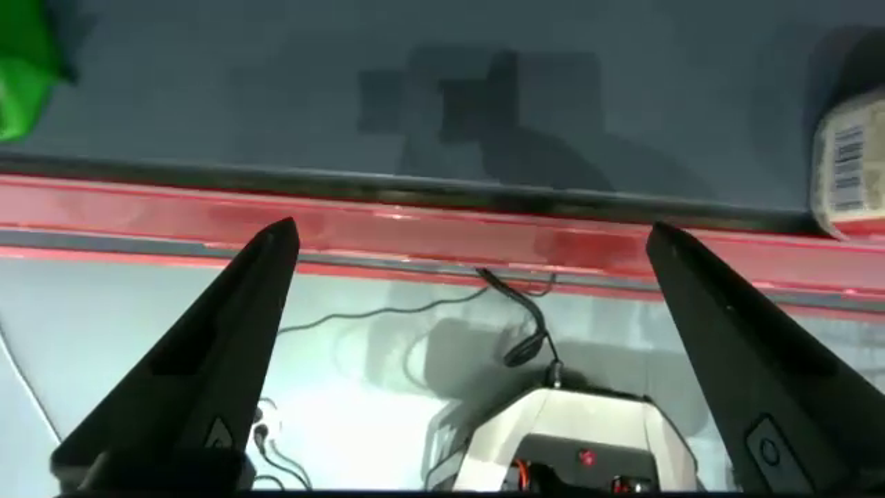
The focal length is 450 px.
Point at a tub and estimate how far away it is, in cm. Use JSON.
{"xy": [845, 163], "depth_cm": 15.2}
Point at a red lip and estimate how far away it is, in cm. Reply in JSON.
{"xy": [457, 227], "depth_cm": 17.8}
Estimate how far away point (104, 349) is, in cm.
105.1
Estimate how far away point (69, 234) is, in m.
0.193
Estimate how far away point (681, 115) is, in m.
0.172
